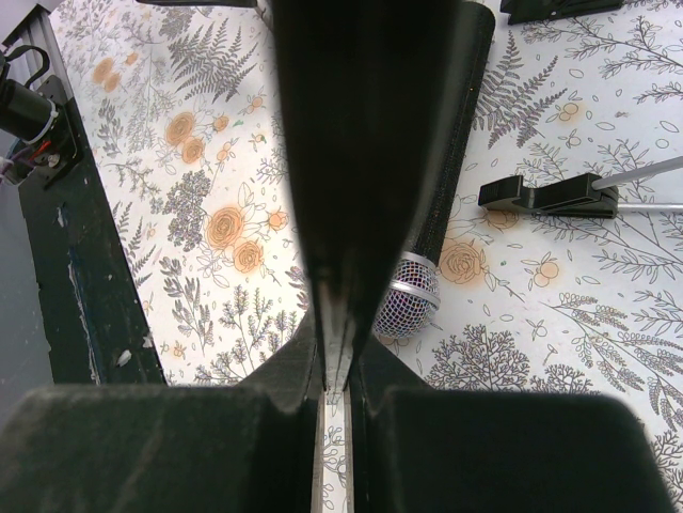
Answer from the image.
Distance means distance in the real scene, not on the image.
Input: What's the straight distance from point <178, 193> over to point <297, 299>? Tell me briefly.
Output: roughly 7.2 inches
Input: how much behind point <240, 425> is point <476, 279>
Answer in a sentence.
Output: My estimate is 9.0 inches.
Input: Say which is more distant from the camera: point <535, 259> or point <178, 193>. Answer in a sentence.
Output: Point <178, 193> is more distant.
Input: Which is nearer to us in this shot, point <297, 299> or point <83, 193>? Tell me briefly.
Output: Looks like point <297, 299>.
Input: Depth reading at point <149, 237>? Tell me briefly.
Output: Somewhere near 16.0 inches.
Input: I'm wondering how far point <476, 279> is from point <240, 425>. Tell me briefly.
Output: Roughly 9.7 inches.
